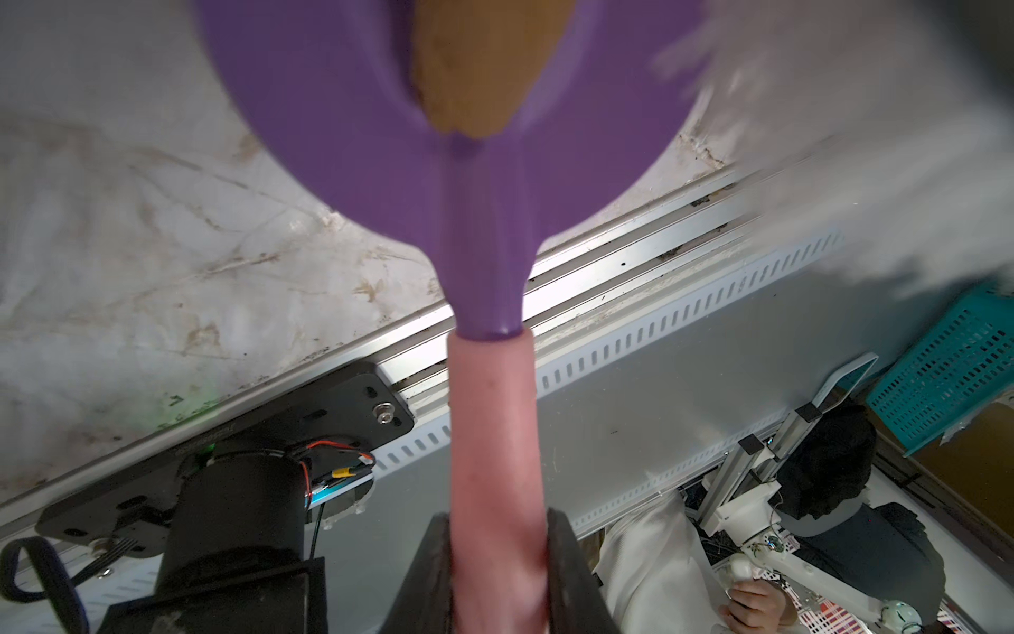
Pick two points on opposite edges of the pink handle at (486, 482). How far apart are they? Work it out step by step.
Actual span ~ 1.9 cm
Edges: (451, 483), (541, 481)
Span in the image = sqrt((541 - 451)**2 + (483 - 481)**2) = 90 px
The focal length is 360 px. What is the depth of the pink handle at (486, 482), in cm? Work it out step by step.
Depth = focal length * actual span / span in the image = 360 * 1.9 / 90 = 7.6 cm
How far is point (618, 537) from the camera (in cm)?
82.8
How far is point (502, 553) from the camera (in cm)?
7.2
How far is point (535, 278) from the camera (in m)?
0.224
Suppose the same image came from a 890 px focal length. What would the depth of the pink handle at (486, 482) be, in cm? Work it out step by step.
Depth = focal length * actual span / span in the image = 890 * 1.9 / 90 = 18.8 cm
